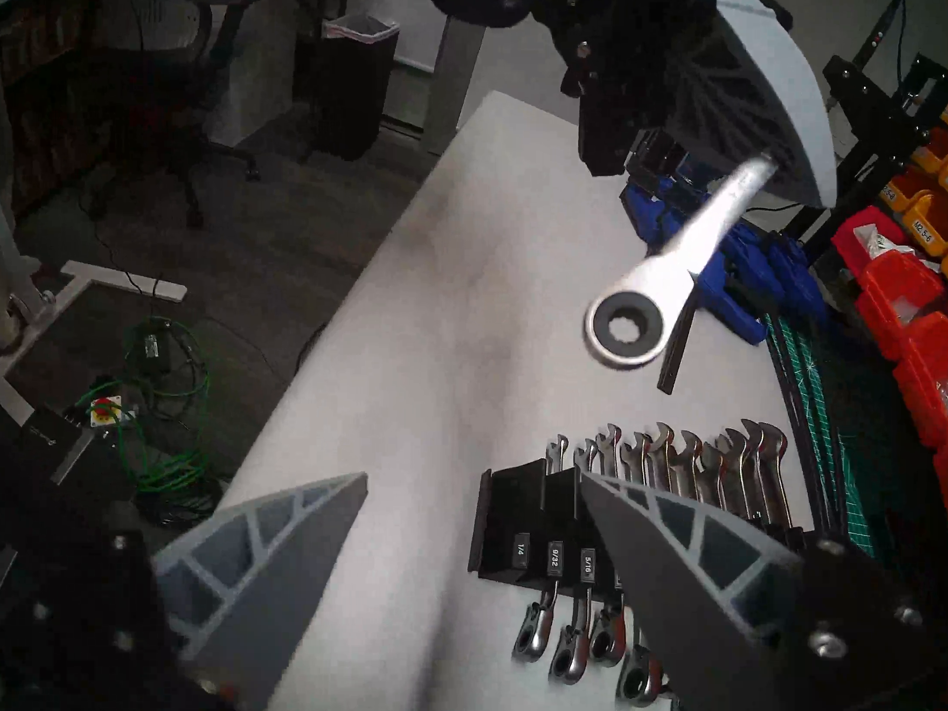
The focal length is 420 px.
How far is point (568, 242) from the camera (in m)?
0.424
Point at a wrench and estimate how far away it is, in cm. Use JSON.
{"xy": [531, 644], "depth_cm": 17.9}
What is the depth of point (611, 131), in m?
0.181
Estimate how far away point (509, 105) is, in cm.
62.4
